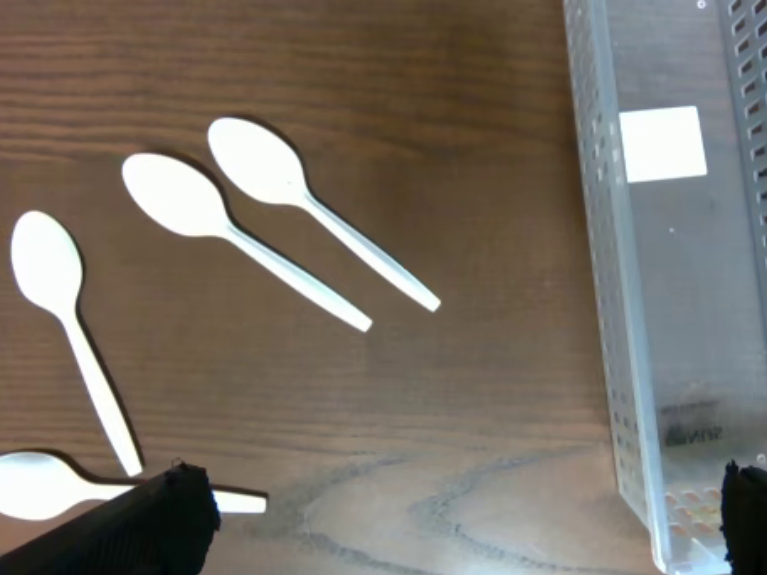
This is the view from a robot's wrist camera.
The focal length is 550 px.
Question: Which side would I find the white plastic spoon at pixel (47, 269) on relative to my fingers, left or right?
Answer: Looks like left.

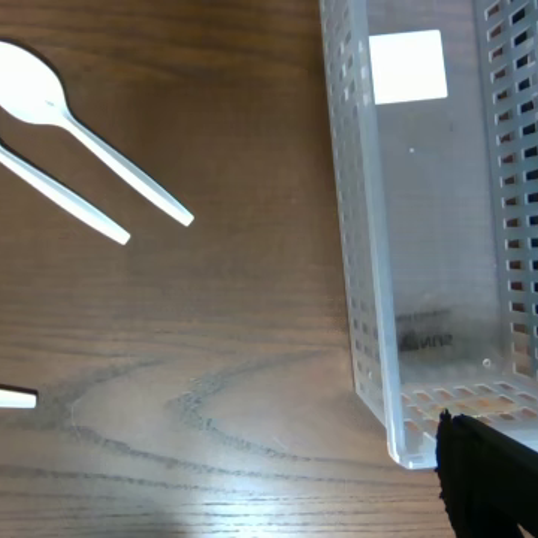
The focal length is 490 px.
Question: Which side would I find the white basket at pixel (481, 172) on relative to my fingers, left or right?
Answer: Looks like right.

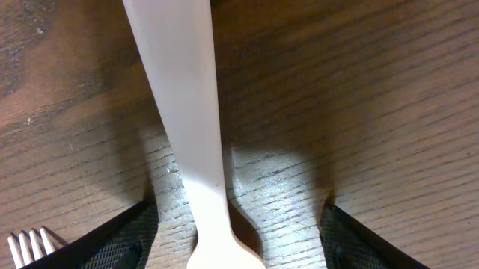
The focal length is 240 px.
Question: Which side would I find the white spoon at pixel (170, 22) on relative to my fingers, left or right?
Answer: Looks like left.

